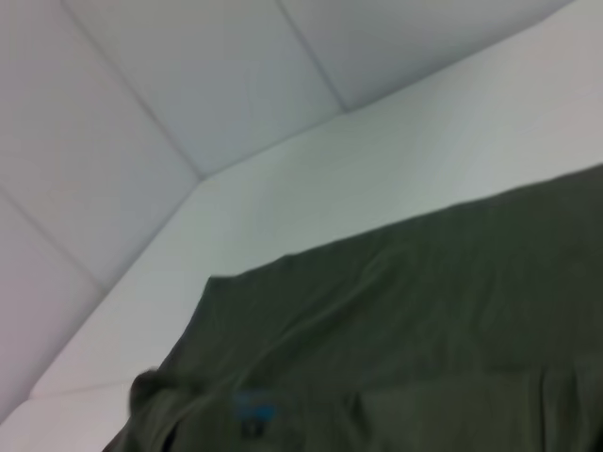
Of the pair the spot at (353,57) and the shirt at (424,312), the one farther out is the spot at (353,57).
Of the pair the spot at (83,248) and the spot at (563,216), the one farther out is the spot at (83,248).
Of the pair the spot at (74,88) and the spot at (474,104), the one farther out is the spot at (74,88).
